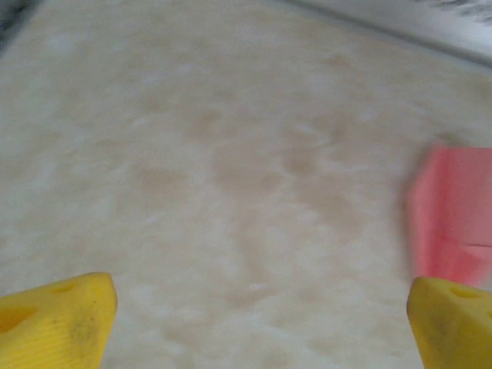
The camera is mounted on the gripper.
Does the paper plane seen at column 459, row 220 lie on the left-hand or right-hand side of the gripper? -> right
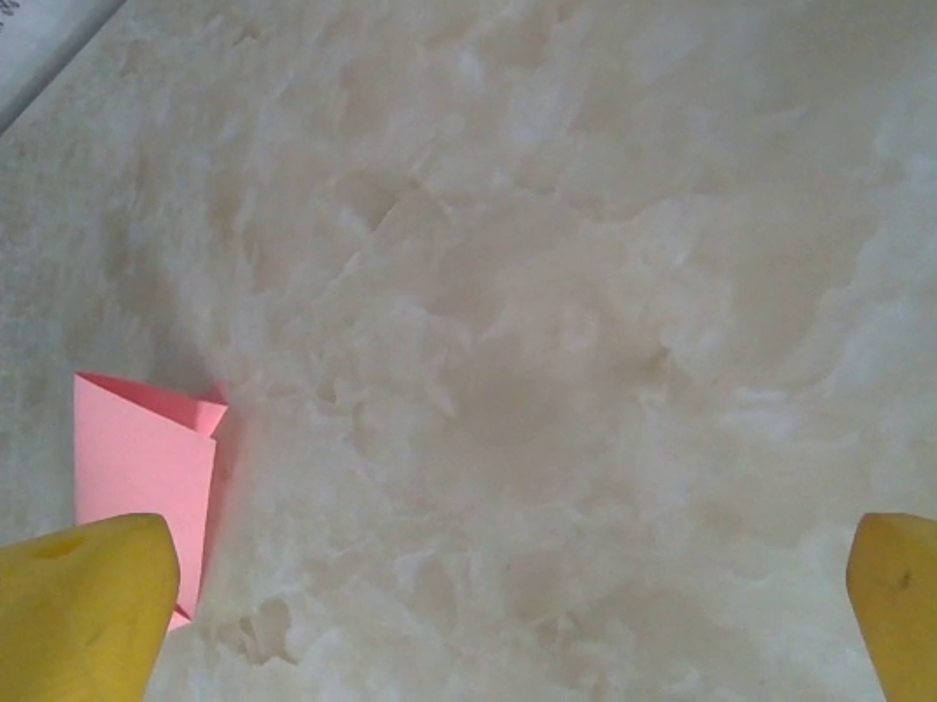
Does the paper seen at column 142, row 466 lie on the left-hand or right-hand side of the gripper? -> left
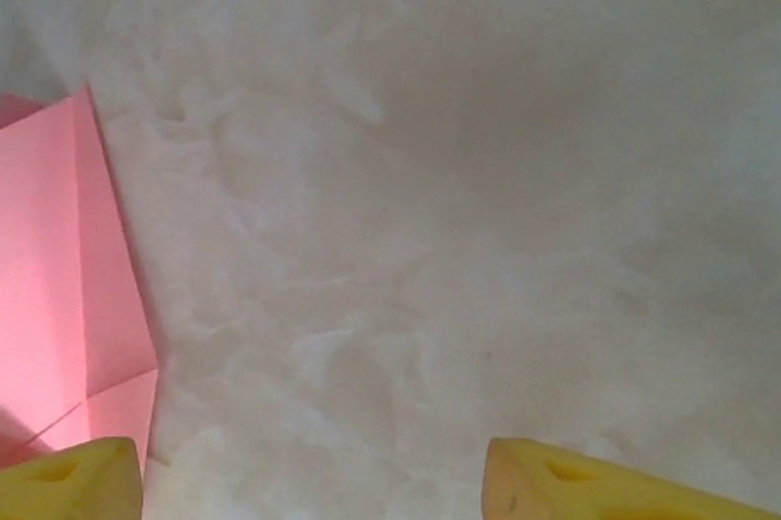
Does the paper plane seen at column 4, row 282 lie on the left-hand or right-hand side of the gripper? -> left
